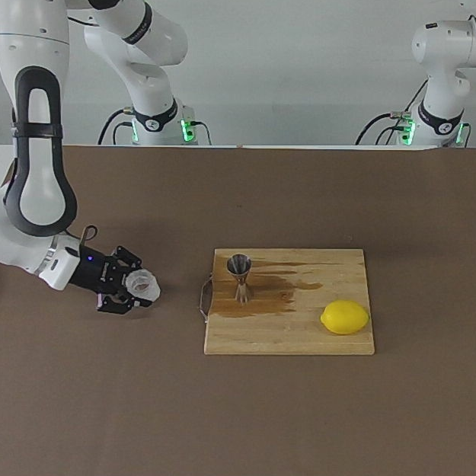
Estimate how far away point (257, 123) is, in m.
1.993
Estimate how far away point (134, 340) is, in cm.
92.3
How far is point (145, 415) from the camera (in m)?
0.841
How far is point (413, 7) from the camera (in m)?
1.592
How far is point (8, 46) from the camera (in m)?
0.719
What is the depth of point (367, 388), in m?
0.875
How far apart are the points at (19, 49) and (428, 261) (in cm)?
86.7
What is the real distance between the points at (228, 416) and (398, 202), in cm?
63.3
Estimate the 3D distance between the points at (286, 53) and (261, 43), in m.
0.100
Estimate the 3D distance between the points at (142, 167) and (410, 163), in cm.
69.7
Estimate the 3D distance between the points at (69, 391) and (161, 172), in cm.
56.4
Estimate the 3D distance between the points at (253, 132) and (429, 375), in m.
1.410
